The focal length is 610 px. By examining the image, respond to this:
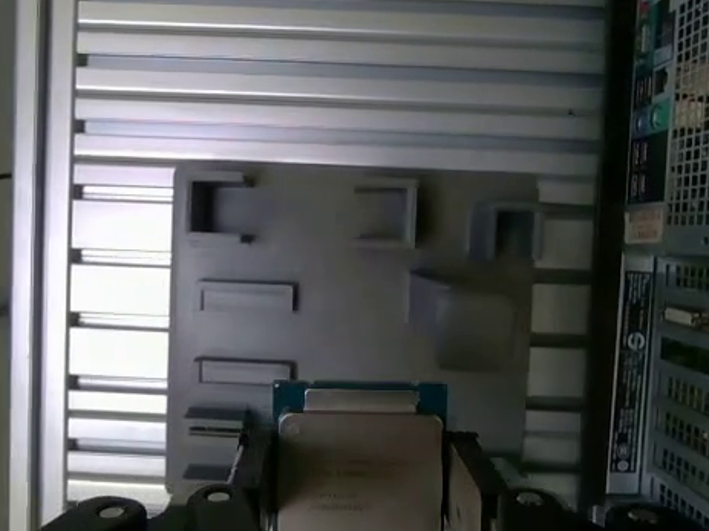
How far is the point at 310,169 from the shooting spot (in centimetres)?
36.2

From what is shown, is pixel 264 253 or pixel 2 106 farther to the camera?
pixel 2 106

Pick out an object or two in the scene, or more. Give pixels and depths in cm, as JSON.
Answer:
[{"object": "grey fixture tray", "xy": [326, 294], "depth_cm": 36.4}, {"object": "slatted table", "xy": [326, 32], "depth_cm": 36.3}, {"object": "cpu", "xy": [362, 484], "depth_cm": 15.6}]

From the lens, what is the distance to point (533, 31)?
368 millimetres

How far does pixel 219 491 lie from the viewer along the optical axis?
119 mm

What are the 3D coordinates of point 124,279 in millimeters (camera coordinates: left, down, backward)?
(142, 8, -364)

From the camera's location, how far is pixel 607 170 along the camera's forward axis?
0.36 meters

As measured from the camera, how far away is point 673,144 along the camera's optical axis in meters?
0.31

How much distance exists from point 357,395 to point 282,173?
0.22 metres

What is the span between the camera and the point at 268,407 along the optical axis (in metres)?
0.36

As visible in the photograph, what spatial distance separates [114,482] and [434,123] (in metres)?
0.30

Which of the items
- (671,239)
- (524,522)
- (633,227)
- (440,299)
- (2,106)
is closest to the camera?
(524,522)

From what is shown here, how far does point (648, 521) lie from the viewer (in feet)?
0.36

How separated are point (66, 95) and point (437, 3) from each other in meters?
0.23

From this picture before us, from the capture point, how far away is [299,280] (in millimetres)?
363

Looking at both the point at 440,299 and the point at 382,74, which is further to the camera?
the point at 382,74

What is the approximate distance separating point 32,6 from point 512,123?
0.30m

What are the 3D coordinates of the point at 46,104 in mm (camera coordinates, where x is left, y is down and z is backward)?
(191, -100, -362)
